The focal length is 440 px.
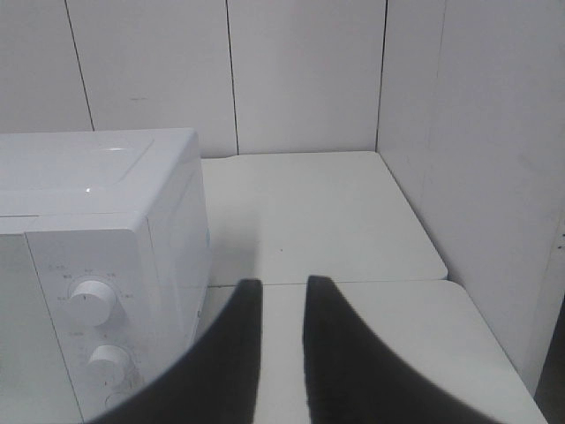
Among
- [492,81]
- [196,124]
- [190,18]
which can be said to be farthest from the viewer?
[196,124]

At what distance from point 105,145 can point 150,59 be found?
0.530m

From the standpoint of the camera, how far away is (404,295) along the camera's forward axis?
0.673m

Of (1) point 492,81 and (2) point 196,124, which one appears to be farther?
(2) point 196,124

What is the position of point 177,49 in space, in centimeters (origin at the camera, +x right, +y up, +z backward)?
(-23.8, 33.2, -99.9)

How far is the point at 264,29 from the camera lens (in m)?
0.990

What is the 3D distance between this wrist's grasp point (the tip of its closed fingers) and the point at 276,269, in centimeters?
61.7

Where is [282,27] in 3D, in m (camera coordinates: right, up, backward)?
(0.000, 0.376, -0.990)

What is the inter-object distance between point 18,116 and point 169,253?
81.3 centimetres

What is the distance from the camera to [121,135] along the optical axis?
0.577m

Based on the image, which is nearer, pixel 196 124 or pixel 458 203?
pixel 458 203

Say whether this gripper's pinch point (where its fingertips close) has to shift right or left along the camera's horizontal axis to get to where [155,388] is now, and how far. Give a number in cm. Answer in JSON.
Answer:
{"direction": "left", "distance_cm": 2.0}

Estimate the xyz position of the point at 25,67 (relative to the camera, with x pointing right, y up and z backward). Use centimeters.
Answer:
(-57.9, 29.0, -100.3)

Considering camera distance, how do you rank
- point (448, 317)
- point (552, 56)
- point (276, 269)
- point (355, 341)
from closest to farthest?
1. point (355, 341)
2. point (552, 56)
3. point (448, 317)
4. point (276, 269)

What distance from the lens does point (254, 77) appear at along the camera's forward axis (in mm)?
1036

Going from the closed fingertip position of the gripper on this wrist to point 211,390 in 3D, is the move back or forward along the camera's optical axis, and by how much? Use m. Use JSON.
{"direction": "back", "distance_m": 0.053}

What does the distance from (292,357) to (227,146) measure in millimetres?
658

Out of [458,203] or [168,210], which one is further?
[458,203]

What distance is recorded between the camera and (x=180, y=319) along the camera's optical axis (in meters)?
0.500

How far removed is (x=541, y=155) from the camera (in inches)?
18.64

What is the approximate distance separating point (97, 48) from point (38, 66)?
0.468 ft

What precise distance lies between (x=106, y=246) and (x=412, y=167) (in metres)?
0.663

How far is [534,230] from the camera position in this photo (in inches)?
19.47

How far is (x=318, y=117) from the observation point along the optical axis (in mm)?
1089

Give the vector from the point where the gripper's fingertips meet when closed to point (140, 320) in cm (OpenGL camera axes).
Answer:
(-13.0, -8.2, -28.6)

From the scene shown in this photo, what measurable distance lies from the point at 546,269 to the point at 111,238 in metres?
0.442

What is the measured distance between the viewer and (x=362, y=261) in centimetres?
74.9
